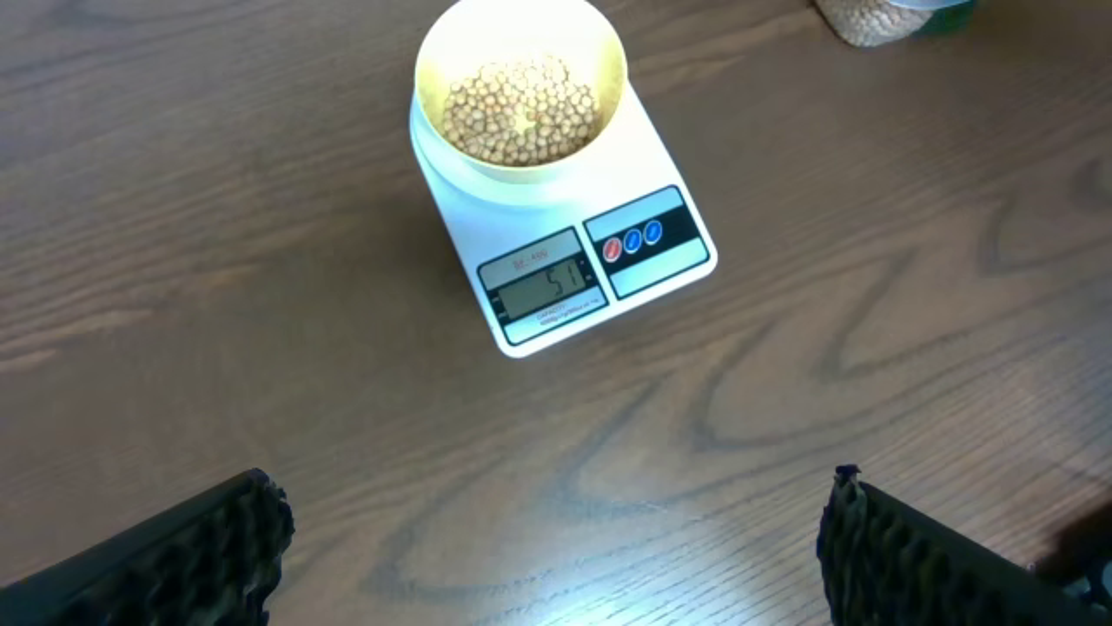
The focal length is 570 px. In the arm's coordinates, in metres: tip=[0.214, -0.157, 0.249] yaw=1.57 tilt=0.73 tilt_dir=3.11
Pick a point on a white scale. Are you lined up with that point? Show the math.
White scale: pixel (581, 244)
Where the gripper would land if lowered straight down: (547, 482)
Gap right in the image ≈ 0.019 m
Gap up in the image ≈ 0.145 m
Image right, in the arm's axes = (cos(yaw), sin(yaw)) = (cos(1.57), sin(1.57)) = (0.001, 1.000)
Image up, in the arm's axes = (-sin(yaw), cos(yaw)) = (-1.000, 0.001)
Move = gap right × image right + gap up × image up = 0.019 × (0.001, 1.000) + 0.145 × (-1.000, 0.001) = (-0.145, 0.019) m
Target = tip + move = (0.214, -0.157) + (-0.145, 0.019) = (0.069, -0.138) m
Length of the move = √((-0.145)² + 0.019²) = 0.146 m
Lined up (within 0.02 m)? 0.146 ≥ 0.02, so no
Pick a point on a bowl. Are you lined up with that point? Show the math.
Bowl: pixel (489, 32)
Where the gripper would land if lowered straight down: (547, 482)
Gap right in the image ≈ -0.040 m
Gap up in the image ≈ 0.266 m
Image right, in the arm's axes = (cos(yaw), sin(yaw)) = (cos(1.57), sin(1.57)) = (0.001, 1.000)
Image up, in the arm's axes = (-sin(yaw), cos(yaw)) = (-1.000, 0.001)
Move = gap right × image right + gap up × image up = -0.040 × (0.001, 1.000) + 0.266 × (-1.000, 0.001) = (-0.266, -0.040) m
Target = tip + move = (0.214, -0.157) + (-0.266, -0.040) = (-0.052, -0.197) m
Length of the move = √((-0.266)² + (-0.040)²) = 0.269 m
Lined up (within 0.02 m)? 0.269 ≥ 0.02, so no
